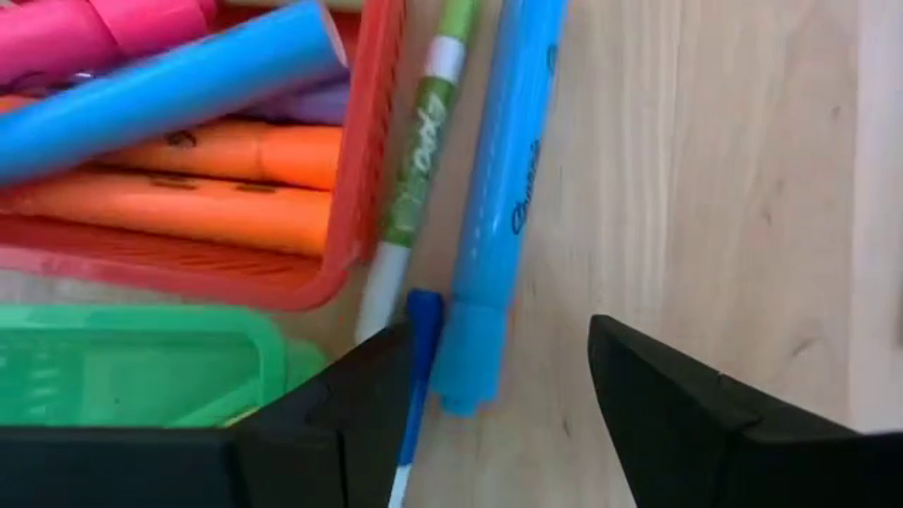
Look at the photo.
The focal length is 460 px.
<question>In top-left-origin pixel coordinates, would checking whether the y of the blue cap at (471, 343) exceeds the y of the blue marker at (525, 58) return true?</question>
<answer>yes</answer>
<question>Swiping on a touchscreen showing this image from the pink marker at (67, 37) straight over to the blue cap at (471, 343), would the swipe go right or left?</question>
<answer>right</answer>
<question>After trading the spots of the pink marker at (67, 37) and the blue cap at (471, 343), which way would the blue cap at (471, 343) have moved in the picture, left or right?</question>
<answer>left</answer>
